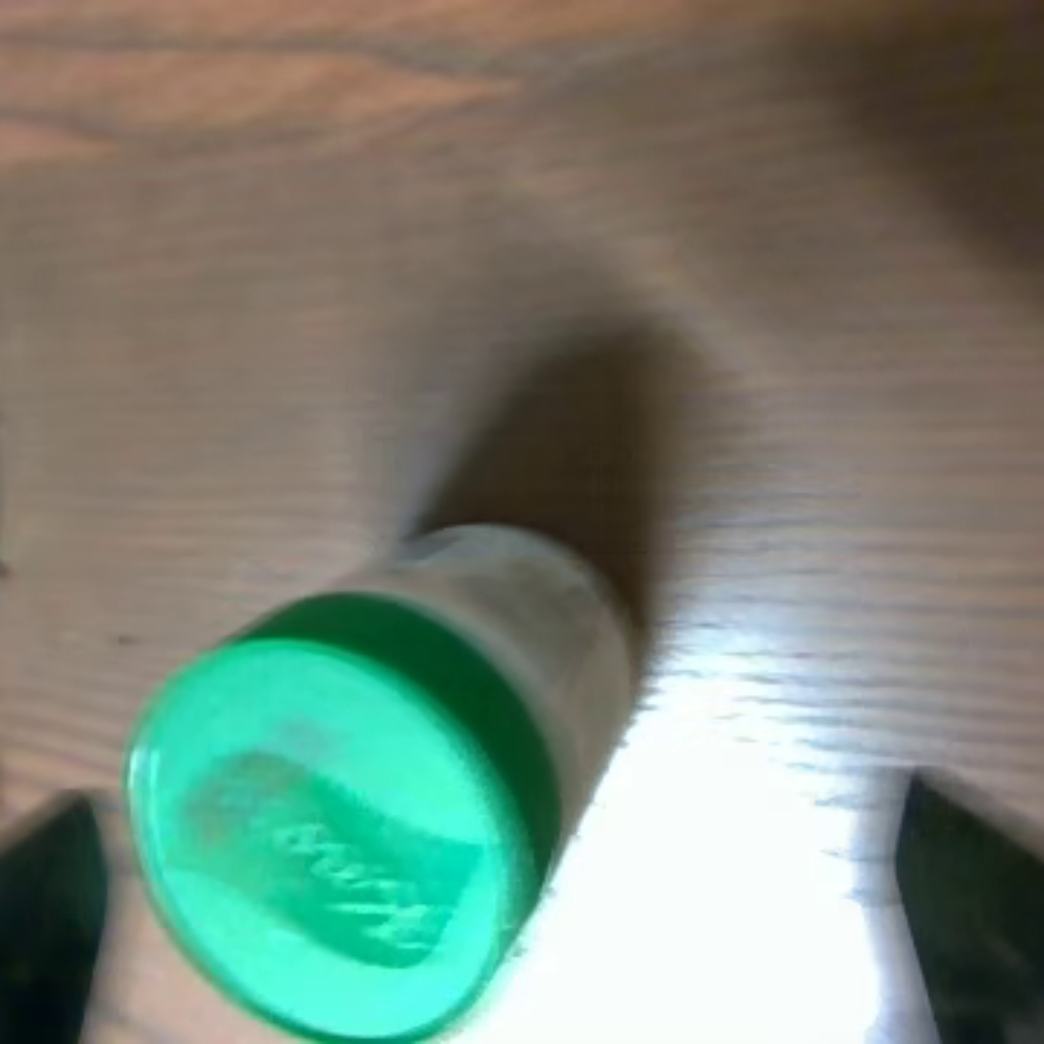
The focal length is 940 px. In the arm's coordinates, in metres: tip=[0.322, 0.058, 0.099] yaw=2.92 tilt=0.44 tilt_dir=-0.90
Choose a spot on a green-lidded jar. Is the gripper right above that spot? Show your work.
Green-lidded jar: pixel (369, 752)
Going straight down, the gripper lands at: (662, 609)
Error right in the image ≈ -0.025 m
Error up in the image ≈ -0.003 m
Image right, in the arm's axes = (cos(yaw), sin(yaw)) = (cos(2.92), sin(2.92)) = (-0.976, 0.220)
Image up, in the arm's axes = (-sin(yaw), cos(yaw)) = (-0.220, -0.976)
Move = error right * image right + error up * image up = -0.025 * (-0.976, 0.220) + (-0.003) * (-0.220, -0.976) = (0.025, -0.003) m
Target = tip + move = (0.322, 0.058) + (0.025, -0.003) = (0.347, 0.055) m
Distance to move = sqrt(0.025^2 + (-0.003)^2) = 0.025 m
Lined up (within 0.02 m)? 0.025 >= 0.02, so no
